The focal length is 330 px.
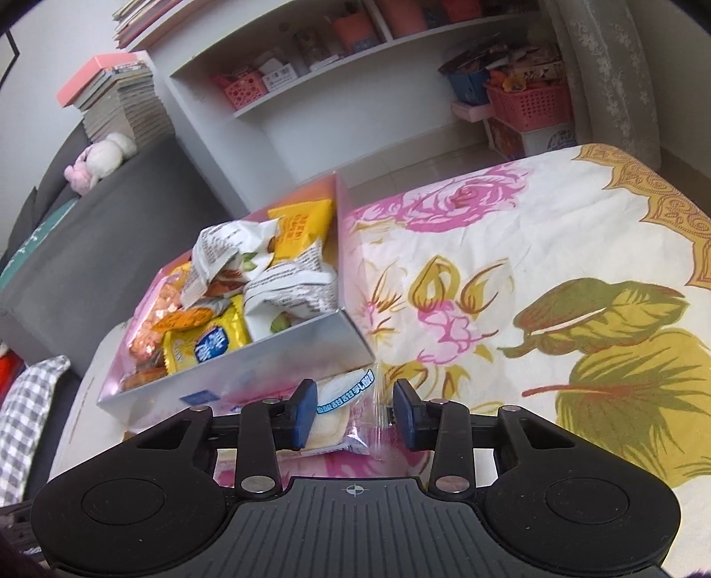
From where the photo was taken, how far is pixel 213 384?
190 millimetres

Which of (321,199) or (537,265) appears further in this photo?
(321,199)

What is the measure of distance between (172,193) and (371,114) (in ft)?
2.17

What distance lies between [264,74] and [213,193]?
440 mm

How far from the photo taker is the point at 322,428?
0.491ft

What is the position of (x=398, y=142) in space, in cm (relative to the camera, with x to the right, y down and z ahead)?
(14.3, -55.6, 101.8)

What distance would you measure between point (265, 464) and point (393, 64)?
1100mm

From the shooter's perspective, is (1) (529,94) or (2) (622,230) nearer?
(2) (622,230)

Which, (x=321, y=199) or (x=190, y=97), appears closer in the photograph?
(x=321, y=199)

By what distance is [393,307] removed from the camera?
0.21 metres

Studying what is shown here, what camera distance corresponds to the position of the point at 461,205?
0.25 meters

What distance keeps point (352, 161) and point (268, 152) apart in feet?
0.96

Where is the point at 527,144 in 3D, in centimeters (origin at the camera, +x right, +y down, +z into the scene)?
(41.6, -39.7, 65.8)

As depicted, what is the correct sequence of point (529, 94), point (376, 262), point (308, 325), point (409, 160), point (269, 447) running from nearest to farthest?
point (269, 447) < point (308, 325) < point (376, 262) < point (529, 94) < point (409, 160)

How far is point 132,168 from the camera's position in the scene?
65.5 cm

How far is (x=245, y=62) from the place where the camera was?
702 mm

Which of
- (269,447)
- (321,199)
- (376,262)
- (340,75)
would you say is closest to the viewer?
(269,447)

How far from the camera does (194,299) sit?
0.22 m

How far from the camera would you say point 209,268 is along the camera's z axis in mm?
203

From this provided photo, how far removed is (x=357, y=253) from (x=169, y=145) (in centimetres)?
93.8

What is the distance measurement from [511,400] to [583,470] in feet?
0.29

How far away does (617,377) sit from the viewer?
117 mm

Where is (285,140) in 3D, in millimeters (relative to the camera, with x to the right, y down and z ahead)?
(-235, -557, 989)
